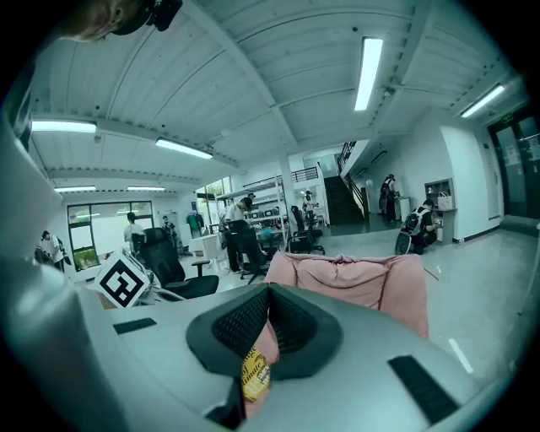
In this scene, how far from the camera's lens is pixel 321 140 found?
2.718 m

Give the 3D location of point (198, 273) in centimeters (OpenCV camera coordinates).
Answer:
(-87.6, 66.5, 137.3)

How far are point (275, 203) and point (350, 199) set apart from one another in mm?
3339

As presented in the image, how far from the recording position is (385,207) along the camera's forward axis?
3.340 metres

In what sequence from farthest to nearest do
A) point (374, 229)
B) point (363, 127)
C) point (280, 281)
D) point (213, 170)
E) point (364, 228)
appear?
point (213, 170) → point (364, 228) → point (374, 229) → point (363, 127) → point (280, 281)

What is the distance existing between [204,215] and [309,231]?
4687 mm

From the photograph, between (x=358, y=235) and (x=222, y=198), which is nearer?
(x=358, y=235)

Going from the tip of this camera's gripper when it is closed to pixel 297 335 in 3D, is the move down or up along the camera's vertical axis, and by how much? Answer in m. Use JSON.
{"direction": "down", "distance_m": 0.020}

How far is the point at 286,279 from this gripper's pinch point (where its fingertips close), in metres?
0.481

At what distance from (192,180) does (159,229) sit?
351.9cm

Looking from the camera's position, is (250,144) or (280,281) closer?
(280,281)

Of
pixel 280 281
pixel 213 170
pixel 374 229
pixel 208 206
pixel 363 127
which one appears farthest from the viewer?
pixel 208 206

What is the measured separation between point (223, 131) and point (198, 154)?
0.750 metres

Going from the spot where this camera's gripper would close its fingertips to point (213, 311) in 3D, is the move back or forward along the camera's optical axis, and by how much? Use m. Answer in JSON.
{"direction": "back", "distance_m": 0.052}

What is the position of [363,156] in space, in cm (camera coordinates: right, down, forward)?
(323.8, -219.9, 358.2)

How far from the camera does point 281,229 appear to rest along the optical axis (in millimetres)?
3228

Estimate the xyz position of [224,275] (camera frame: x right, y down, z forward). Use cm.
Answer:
(-92.5, 112.2, 235.2)

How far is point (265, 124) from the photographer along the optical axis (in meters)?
2.143

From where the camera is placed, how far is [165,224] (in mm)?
4074

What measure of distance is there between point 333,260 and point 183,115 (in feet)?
8.503

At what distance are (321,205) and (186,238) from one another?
224.64 inches

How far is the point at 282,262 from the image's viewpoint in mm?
586

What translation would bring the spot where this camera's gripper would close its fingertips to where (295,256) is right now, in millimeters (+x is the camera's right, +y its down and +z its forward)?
(131, 128, 491)

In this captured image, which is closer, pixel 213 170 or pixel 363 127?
pixel 363 127

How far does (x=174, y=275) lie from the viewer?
3.704ft

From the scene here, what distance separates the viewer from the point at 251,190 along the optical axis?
327.2 cm

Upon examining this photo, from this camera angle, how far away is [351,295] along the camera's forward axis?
0.378 metres
